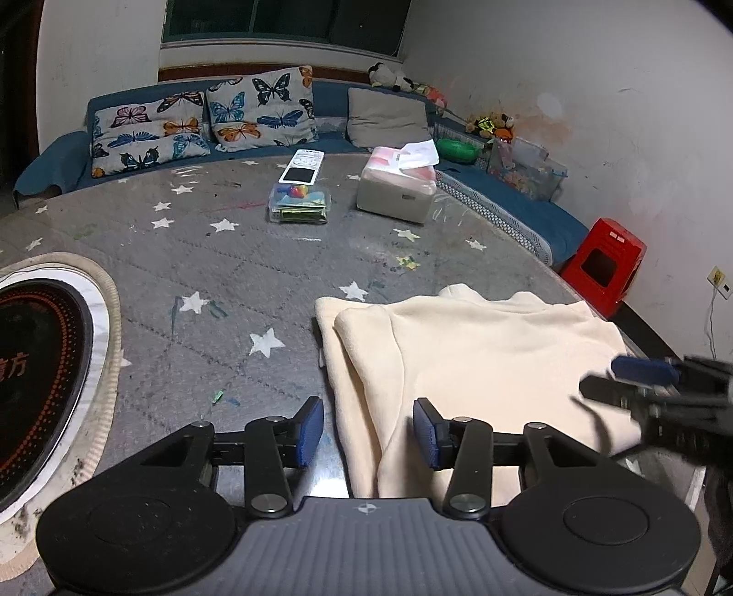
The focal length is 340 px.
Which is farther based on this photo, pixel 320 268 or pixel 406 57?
pixel 406 57

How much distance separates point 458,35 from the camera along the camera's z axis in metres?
1.886

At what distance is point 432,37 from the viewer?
2.086m

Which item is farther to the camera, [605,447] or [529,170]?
[529,170]

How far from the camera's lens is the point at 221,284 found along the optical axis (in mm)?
250

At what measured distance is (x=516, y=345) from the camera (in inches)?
9.46

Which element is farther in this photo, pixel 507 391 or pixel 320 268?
pixel 320 268

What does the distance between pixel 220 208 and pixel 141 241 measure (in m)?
0.100

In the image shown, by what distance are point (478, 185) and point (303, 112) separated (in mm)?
1058

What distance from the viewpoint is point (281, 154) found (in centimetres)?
151.8

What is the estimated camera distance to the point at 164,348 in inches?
7.69

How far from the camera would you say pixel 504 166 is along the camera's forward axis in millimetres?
1773

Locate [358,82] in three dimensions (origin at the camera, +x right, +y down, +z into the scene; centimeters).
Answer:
(-7.2, -172.3, 200.8)

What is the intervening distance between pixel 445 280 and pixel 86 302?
32.3 cm

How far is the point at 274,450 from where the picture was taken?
80 millimetres

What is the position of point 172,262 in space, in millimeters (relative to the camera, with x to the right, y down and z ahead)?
(-173, -53, 261)

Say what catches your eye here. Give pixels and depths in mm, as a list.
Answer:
- tissue box (396, 193): 371 mm
- small case (300, 209): 336 mm
- cream garment (476, 361): 216 mm
- remote (302, 165): 441 mm
- star-patterned desk (220, 274): 259 mm

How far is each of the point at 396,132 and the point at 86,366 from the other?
7.238ft
